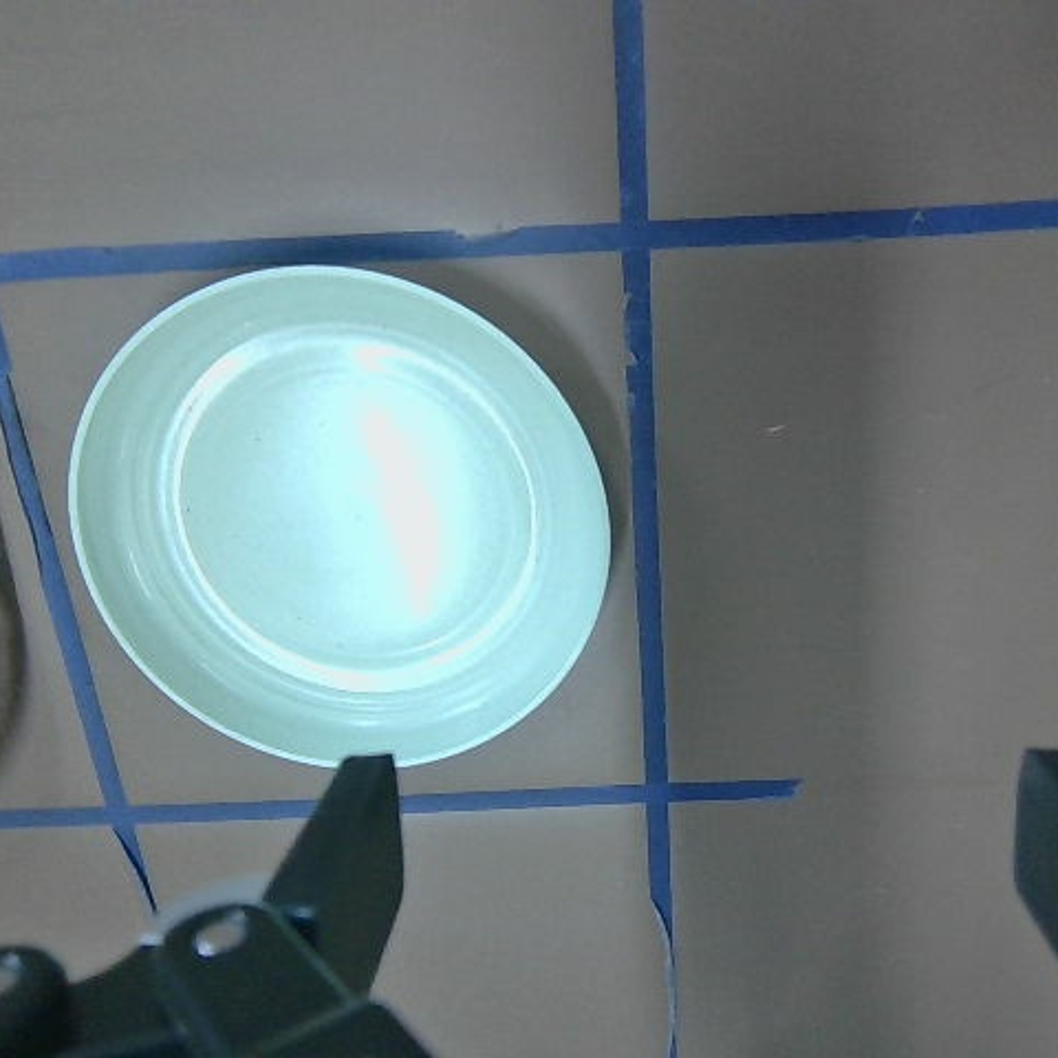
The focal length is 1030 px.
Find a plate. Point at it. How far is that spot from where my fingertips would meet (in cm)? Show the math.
Where the fingertips would meet: pixel (706, 776), depth ≈ 15.9 cm
Plate: pixel (338, 497), depth ≈ 39.3 cm
Ahead = object depth - fingertip depth = 39.3 - 15.9 = 23.4 cm
Right of the fingertips ≈ -12.4 cm
Down from the fingertips ≈ -5.0 cm
Total distance = √(ahead² + right² + down²) = √(23.4² + (-12.4)² + (-5.0)²) = 27.0 cm
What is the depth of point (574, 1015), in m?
0.499
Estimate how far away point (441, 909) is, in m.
0.474
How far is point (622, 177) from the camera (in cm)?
35.7
